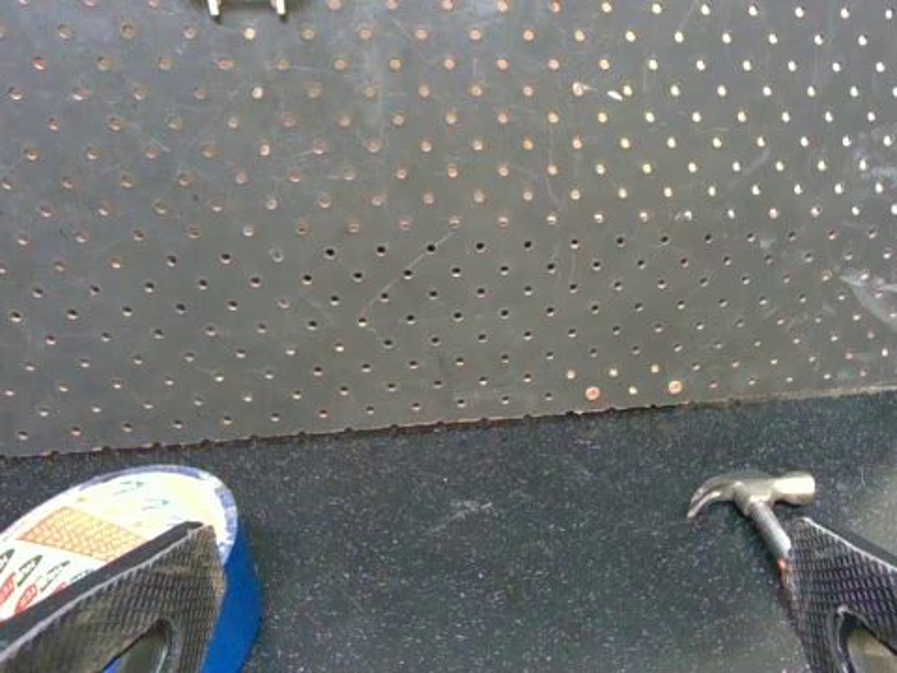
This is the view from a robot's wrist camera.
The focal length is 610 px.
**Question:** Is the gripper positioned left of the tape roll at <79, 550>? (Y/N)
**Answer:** N

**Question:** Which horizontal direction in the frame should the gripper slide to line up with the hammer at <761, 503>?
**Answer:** right

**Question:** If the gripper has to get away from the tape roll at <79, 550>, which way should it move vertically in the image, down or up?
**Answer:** up

